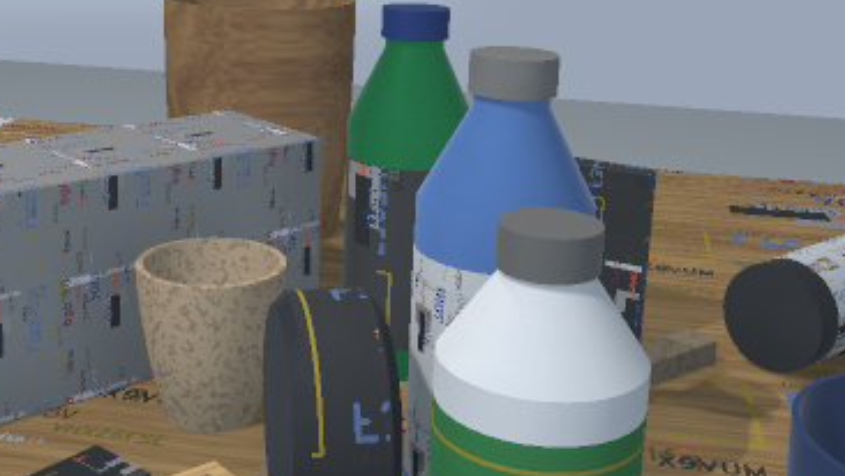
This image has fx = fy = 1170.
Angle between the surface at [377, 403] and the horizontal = 60°
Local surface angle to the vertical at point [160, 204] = 0°
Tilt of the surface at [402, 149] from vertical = 0°
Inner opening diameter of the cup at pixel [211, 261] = 2.2 inches
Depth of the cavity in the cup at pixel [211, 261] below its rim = 2.4 inches
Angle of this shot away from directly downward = 72°
